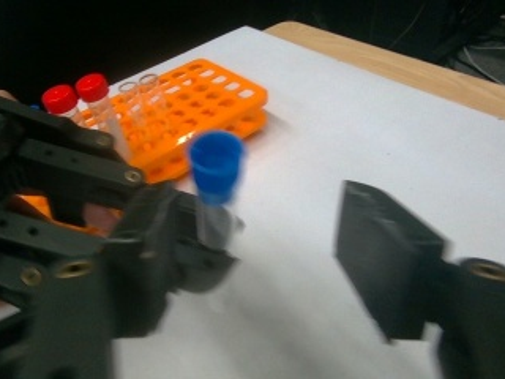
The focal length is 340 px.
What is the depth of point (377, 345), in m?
0.21
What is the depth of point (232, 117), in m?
0.32
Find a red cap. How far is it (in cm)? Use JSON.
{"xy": [92, 82], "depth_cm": 23.4}
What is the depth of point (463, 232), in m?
0.25
